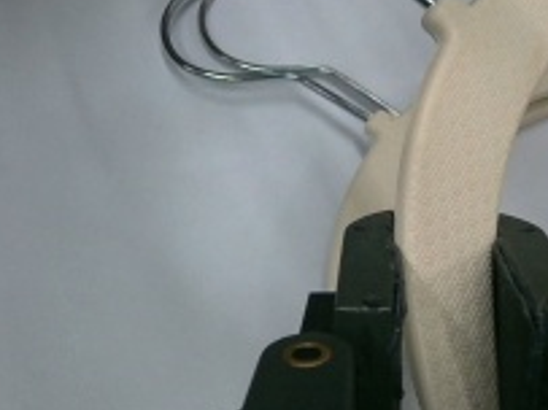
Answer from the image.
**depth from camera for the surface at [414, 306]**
8.3 cm

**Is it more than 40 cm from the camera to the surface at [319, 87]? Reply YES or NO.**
NO

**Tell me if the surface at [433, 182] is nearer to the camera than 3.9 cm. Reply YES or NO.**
NO

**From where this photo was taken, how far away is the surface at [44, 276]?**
15.0 cm

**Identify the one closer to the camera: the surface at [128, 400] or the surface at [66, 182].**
The surface at [128, 400]

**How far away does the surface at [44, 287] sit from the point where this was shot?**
14.8 cm

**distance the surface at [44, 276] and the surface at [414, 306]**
9.9 cm

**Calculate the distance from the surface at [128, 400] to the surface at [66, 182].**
6.0 cm

